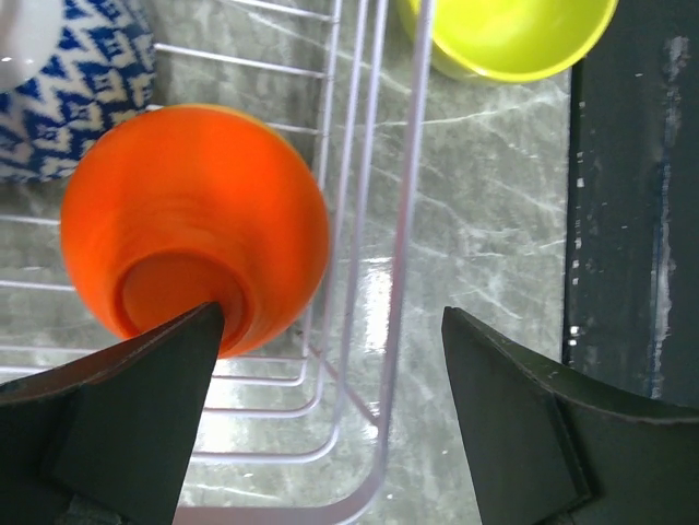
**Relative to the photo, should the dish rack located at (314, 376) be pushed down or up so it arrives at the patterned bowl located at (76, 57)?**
up

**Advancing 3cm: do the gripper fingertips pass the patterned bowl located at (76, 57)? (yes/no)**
no

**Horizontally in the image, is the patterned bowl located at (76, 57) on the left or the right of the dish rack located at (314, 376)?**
left

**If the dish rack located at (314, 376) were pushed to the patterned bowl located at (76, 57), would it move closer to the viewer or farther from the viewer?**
closer

